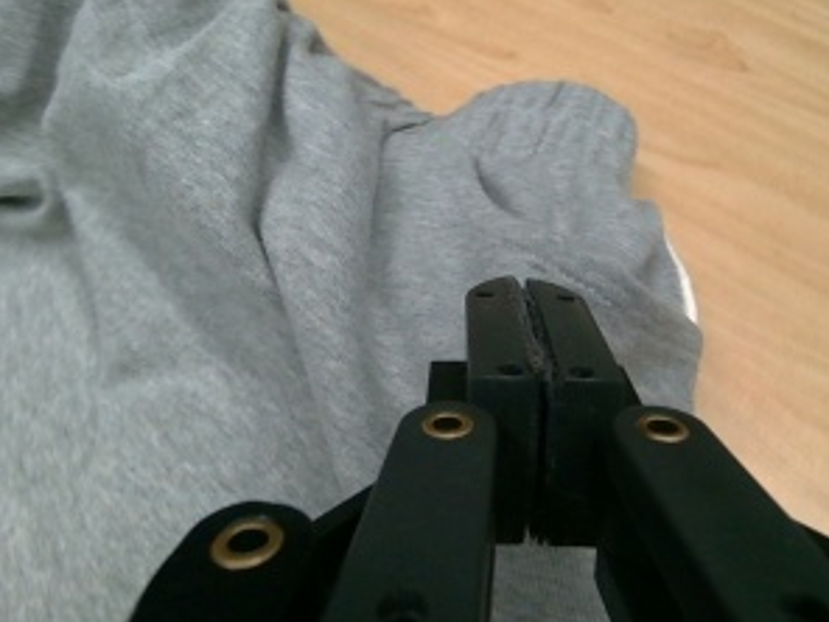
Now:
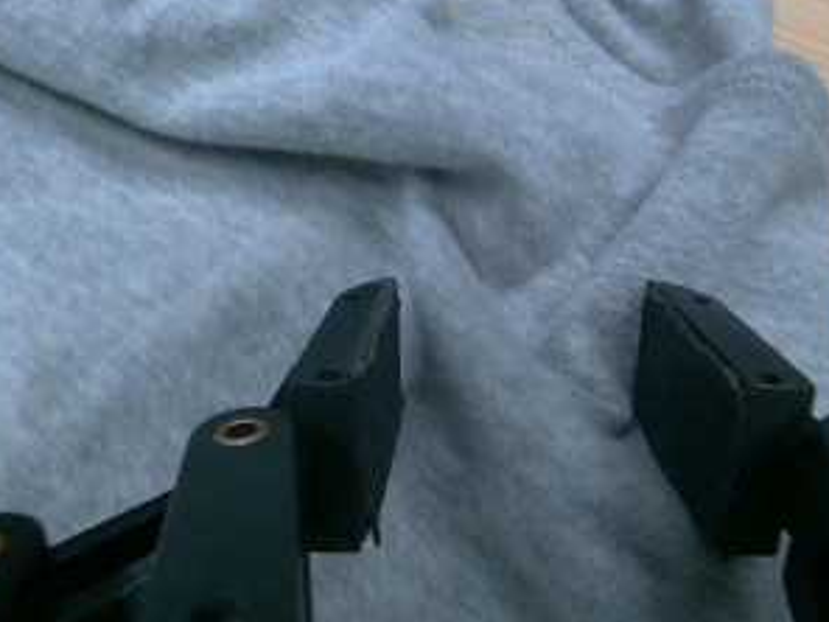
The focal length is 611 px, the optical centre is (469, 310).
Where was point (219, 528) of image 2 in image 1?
on the gripper
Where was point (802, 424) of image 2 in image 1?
on the gripper
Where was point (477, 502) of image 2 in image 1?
out of view
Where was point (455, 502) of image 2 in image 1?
out of view
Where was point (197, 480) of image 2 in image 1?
on the gripper
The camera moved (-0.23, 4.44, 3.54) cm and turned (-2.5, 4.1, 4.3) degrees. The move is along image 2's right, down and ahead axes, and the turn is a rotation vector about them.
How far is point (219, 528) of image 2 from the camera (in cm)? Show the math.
Same point in image 1: it moves with the camera, so can't triangulate
Depth by eye ≈ 5.4 cm
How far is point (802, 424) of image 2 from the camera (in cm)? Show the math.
Same point in image 1: it moves with the camera, so can't triangulate
Depth by eye ≈ 7.0 cm
